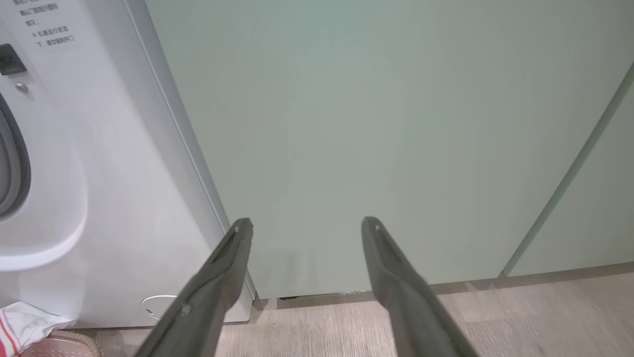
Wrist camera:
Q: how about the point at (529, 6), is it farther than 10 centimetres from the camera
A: Yes
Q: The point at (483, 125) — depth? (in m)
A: Around 0.290 metres
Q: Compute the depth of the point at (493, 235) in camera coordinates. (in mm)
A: Around 406 millimetres
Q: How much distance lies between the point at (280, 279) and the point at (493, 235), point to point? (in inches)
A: Around 13.2 inches
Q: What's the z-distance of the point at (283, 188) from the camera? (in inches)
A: Around 12.4 inches
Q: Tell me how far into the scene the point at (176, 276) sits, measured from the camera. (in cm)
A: Around 38.5 centimetres
